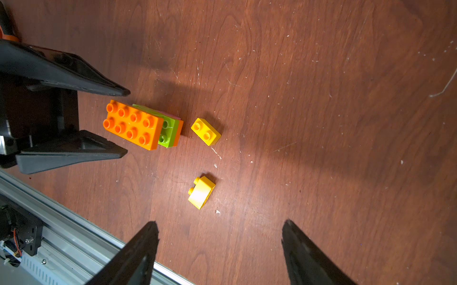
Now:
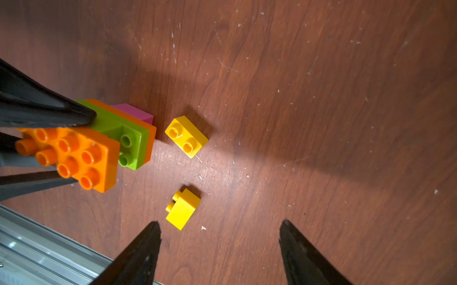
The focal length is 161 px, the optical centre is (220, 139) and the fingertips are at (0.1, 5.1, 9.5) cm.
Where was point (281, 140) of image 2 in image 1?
[274, 131]
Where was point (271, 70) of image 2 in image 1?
[262, 83]
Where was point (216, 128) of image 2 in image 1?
[227, 126]
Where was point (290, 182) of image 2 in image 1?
[285, 164]
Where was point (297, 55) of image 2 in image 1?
[278, 72]
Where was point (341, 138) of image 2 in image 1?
[318, 125]
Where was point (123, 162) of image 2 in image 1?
[161, 140]
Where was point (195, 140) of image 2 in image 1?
[212, 132]
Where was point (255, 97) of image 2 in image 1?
[253, 102]
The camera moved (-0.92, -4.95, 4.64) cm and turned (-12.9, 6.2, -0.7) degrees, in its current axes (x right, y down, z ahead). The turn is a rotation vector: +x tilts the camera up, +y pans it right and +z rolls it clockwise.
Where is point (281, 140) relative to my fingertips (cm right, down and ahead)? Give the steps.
Same point in image 1: (274, 131)
Lens distortion: small
Corrected for the turn = (274, 131) rotated by (12.9, -6.2, 0.7) degrees = (257, 95)
Disparity in y = 95 − 140 = -45 px
Pixels from centre = 95 − 139 = -44 px
Depth = (focal length × move down − pixels from centre × move ahead) ÷ disparity = (161 × (-4.95) − (-44) × 4.64) ÷ (-45) = (-796.95 − (-204.16)) ÷ (-45) = -592.79 ÷ (-45) = 13.2 cm
Right of the camera = (x − centre x) × depth ÷ focal length = (281 − 220) × 13.2 ÷ 161 = 5.0 cm
Down from the camera = (y − centre y) × depth ÷ focal length = (140 − 139) × 13.2 ÷ 161 = 0.1 cm
From the fingertips = (right, down, depth) − fingertips = (5.0, 0.1, 13.2) − (0.1, 5.1, 9.5) = (4.9, -5.0, 3.7) cm
Between the fingers? no
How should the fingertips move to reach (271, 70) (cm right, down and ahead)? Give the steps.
Same point in image 1: (262, 83)
Lens distortion: small
Corrected for the turn = (262, 83) rotated by (12.9, -6.2, 0.7) degrees = (248, 41)
Disparity in y = 41 − 70 = -29 px
Pixels from centre = 41 − 139 = -98 px
Depth = (focal length × move down − pixels from centre × move ahead) ÷ disparity = (161 × (-4.95) − (-98) × 4.64) ÷ (-29) = (-796.95 − (-454.72)) ÷ (-29) = -342.23 ÷ (-29) = 11.8 cm
Right of the camera ≈ 3.8 cm
Down from the camera ≈ -4.7 cm
From the fingertips = (right, down, depth) − fingertips = (3.8, -4.7, 11.8) − (0.1, 5.1, 9.5) = (3.7, -9.8, 2.3) cm
Between the fingers? no
